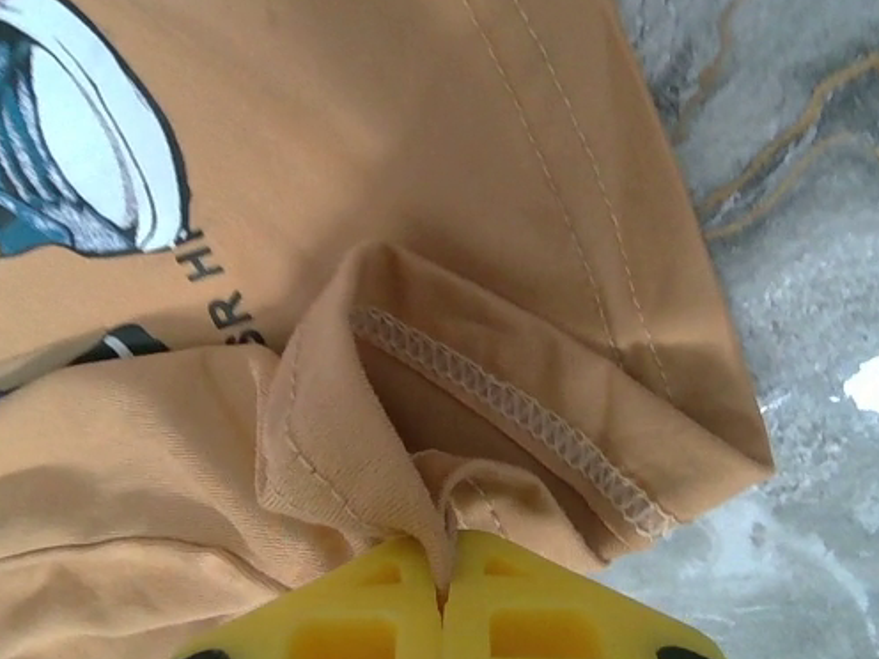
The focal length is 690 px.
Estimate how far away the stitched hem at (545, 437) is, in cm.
11.4
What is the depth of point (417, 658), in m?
0.063
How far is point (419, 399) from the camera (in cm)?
11.9
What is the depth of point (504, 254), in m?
0.113
